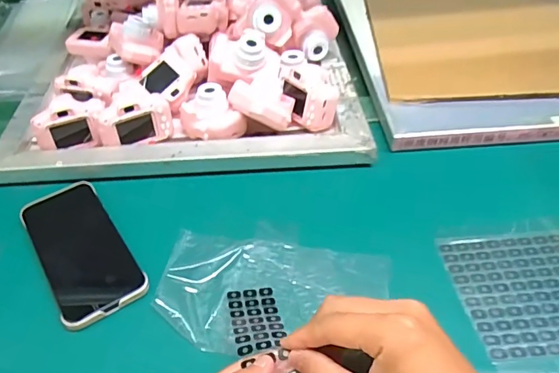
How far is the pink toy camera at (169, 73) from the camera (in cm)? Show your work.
Edge pixels: (198, 36), (148, 92)
True size parallel to the image plane ≈ 9.2 cm
Size in pixels = √((198 - 148)² + (92 - 36)²) = 75 px
Focal length ≈ 460 px
Distance from the camera = focal length × true size / size in pixels = 460 × 9.2 / 75 = 56.4 cm
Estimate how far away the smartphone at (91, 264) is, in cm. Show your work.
Edge pixels: (50, 194), (109, 315)
True size parallel to the image plane ≈ 12.4 cm
Size in pixels = √((109 - 50)² + (315 - 194)²) = 135 px
Distance from the camera = focal length × true size / size in pixels = 460 × 12.4 / 135 = 42.3 cm
